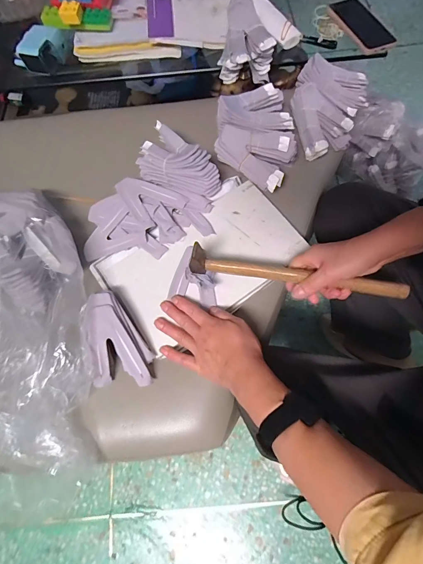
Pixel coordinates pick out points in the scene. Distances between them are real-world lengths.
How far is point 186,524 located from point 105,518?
171mm

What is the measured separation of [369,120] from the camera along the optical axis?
78.0 cm

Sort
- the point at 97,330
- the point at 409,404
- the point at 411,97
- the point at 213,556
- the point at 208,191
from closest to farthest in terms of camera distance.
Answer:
1. the point at 409,404
2. the point at 97,330
3. the point at 208,191
4. the point at 213,556
5. the point at 411,97

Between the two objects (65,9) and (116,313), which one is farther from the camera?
(65,9)

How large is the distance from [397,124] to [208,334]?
0.761 meters

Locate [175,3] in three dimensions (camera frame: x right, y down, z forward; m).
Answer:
(-0.073, -0.567, 0.619)

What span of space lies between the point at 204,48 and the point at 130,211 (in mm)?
366

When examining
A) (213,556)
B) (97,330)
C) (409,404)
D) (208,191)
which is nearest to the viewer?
(409,404)

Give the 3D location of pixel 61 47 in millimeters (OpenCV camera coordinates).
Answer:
(-288, -453, 603)

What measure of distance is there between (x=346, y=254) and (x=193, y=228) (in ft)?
0.789

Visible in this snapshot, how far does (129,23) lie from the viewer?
2.028ft

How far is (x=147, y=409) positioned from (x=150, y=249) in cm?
23.5

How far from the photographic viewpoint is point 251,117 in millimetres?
530

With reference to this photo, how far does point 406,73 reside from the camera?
1.107m

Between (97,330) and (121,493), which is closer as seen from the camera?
(97,330)

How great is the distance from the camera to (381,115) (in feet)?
2.525

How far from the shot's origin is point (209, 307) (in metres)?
0.469

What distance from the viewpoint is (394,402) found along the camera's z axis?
0.373m

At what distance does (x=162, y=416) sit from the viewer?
0.469 meters

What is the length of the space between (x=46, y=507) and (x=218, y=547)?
0.399 metres

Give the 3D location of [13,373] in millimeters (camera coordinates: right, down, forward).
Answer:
(-253, 115, 431)

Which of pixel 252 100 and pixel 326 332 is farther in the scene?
pixel 326 332

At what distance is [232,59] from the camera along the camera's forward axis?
0.525 metres
